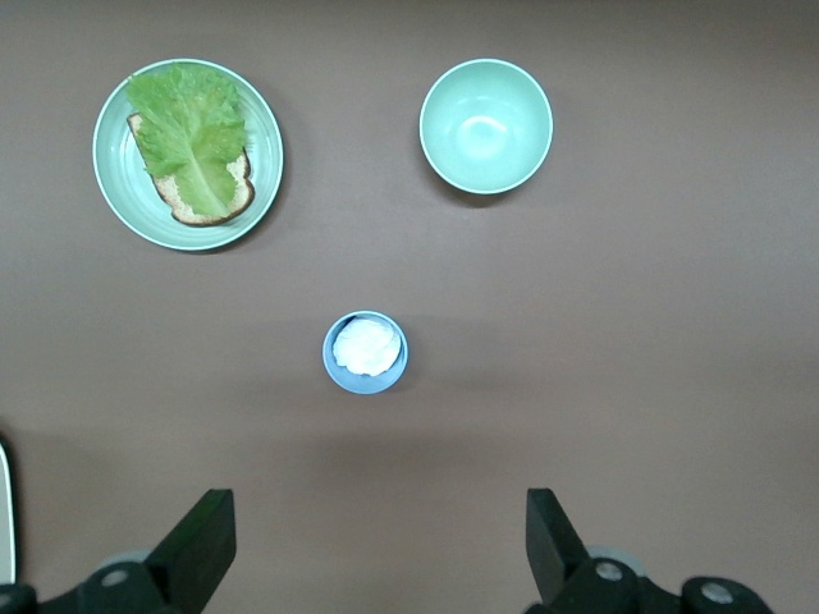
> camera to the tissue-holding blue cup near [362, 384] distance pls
540 millimetres from the camera.
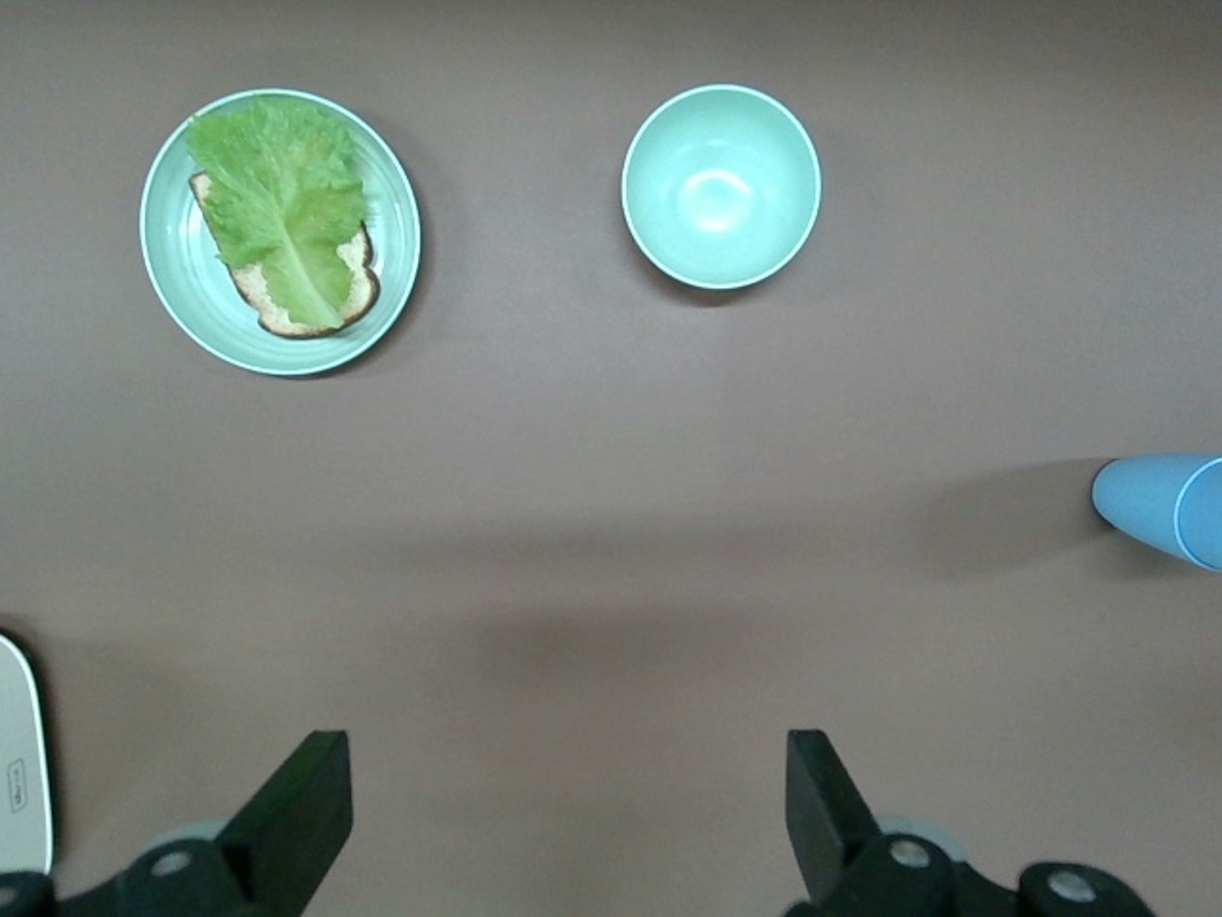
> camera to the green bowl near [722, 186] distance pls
537 millimetres from the camera.
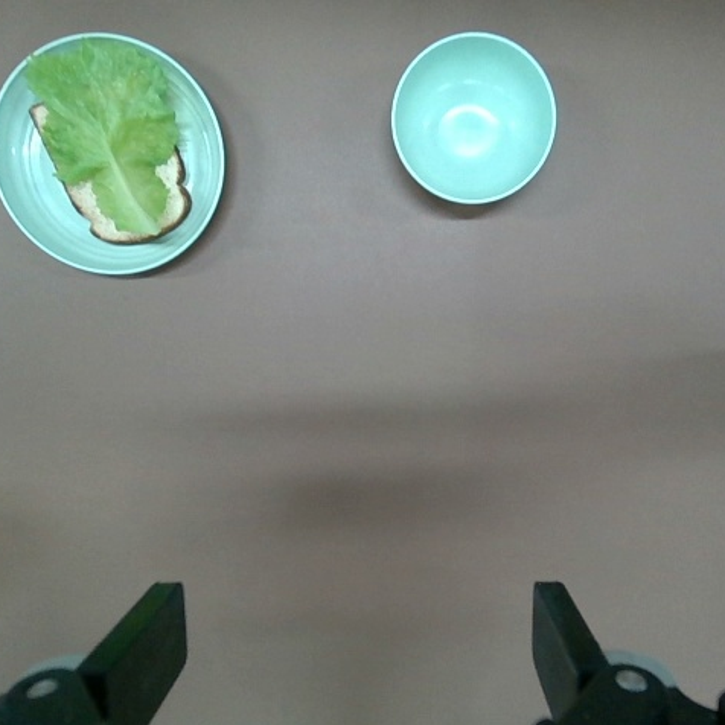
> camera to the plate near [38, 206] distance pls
519 millimetres from the camera.
